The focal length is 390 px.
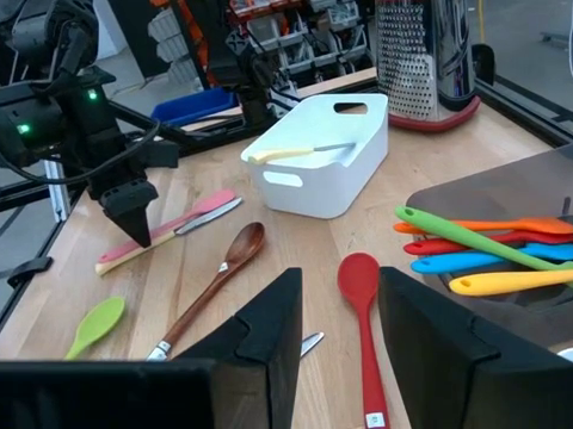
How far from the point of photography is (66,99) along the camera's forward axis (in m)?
0.424

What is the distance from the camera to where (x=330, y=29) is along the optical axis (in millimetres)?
2217

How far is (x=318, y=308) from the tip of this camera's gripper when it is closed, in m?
0.284

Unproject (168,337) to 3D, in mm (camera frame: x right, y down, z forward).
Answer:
(-118, 124, 392)

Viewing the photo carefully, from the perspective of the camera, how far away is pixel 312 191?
1.517 feet

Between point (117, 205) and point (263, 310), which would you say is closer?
point (263, 310)

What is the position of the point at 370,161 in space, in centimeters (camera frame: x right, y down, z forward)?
(11.5, -7.2, 52.1)

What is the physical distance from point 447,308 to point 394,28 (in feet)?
1.849

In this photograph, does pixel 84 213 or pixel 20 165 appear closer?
pixel 20 165

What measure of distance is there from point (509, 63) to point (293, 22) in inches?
68.51

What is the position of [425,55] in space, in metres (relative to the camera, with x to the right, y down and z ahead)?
(0.194, -0.222, 0.530)

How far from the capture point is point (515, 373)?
0.047 meters

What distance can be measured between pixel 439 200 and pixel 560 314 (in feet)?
0.437

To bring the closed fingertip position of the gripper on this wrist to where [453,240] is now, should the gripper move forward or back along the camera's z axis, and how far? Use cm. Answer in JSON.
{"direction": "forward", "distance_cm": 16.7}

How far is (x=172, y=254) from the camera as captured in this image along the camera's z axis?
52.1 centimetres

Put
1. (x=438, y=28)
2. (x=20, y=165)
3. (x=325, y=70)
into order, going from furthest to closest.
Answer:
(x=325, y=70) > (x=438, y=28) > (x=20, y=165)

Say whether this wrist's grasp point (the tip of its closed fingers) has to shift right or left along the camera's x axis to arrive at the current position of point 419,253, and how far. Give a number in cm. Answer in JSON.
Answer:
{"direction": "right", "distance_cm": 7.9}

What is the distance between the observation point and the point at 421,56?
53.4 centimetres

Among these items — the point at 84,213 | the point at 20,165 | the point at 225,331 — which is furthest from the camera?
the point at 84,213

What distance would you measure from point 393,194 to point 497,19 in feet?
13.557

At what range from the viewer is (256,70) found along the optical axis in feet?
2.217

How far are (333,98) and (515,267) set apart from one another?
38.9 cm

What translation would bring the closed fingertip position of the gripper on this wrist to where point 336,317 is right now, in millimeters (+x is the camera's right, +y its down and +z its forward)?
(33, 79, 258)

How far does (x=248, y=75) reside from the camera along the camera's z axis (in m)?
0.669

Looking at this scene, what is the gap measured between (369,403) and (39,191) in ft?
2.488

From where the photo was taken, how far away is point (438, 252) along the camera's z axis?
0.900 ft

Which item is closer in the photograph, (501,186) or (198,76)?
(501,186)
